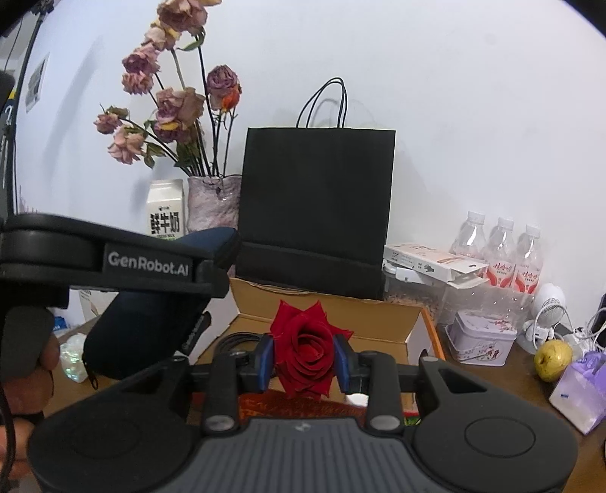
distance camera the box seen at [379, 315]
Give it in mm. 425
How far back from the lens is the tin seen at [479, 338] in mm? 362
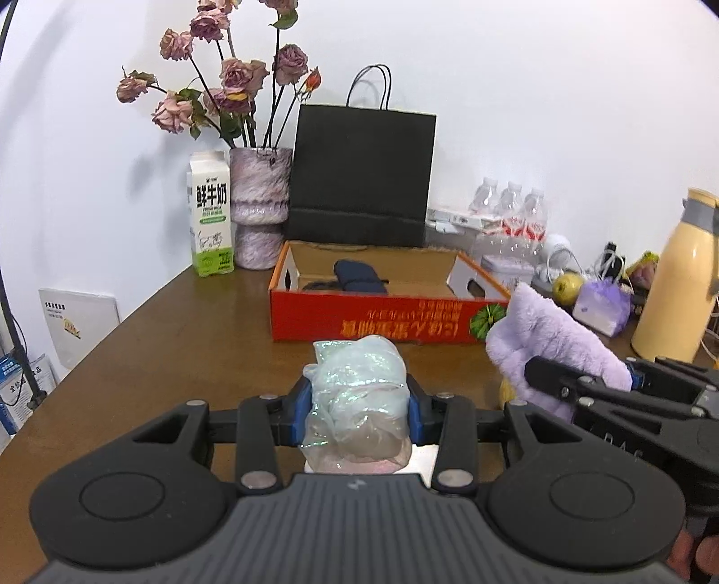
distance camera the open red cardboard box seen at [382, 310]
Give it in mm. 407
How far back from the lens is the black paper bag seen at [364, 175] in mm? 579
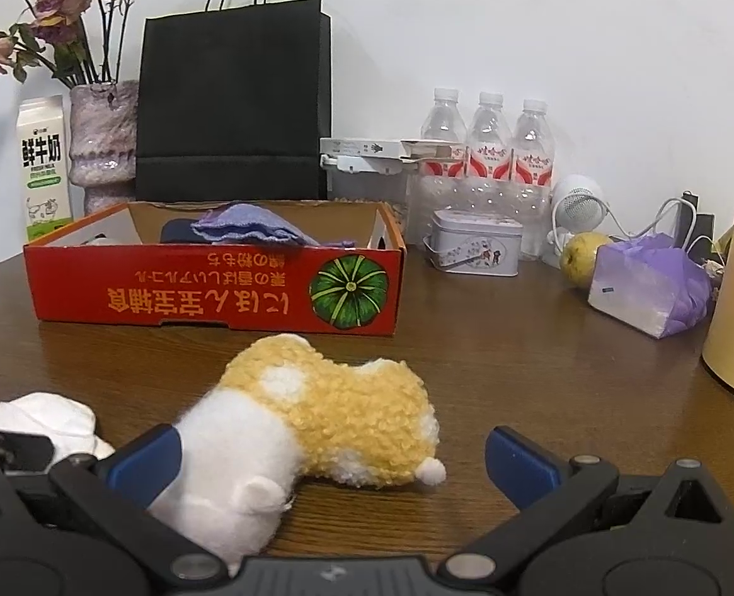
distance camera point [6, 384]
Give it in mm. 253
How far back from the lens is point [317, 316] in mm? 360
